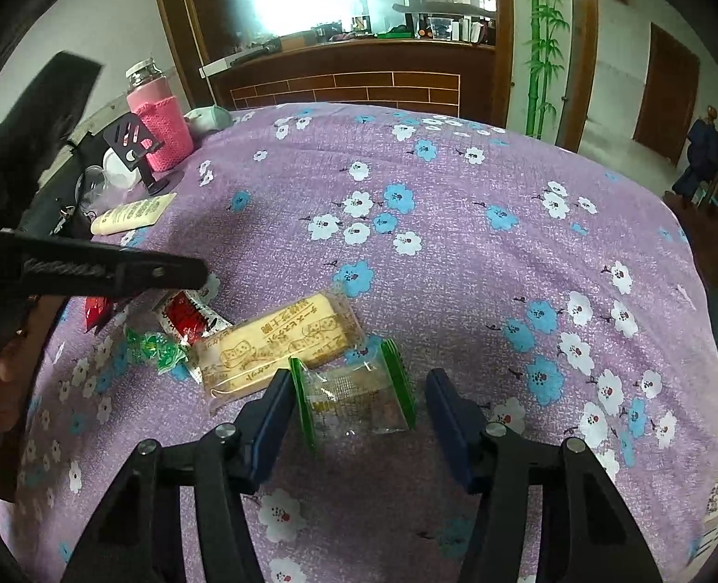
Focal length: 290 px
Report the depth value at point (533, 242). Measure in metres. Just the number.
0.16
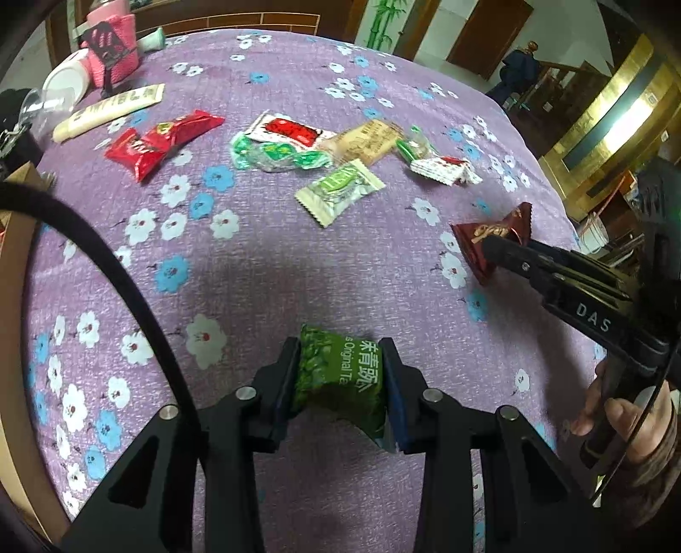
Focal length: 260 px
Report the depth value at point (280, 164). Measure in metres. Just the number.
0.16
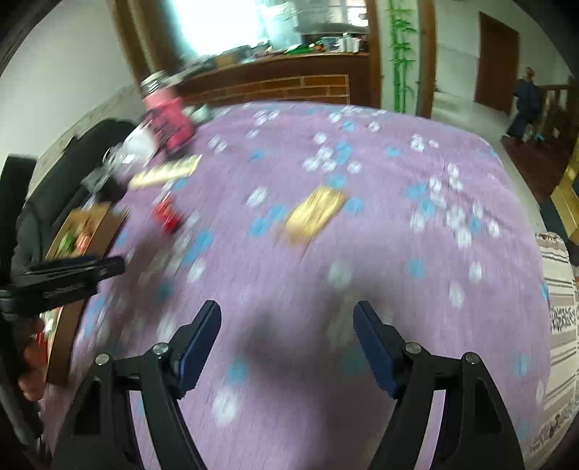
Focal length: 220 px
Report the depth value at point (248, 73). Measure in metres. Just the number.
0.81
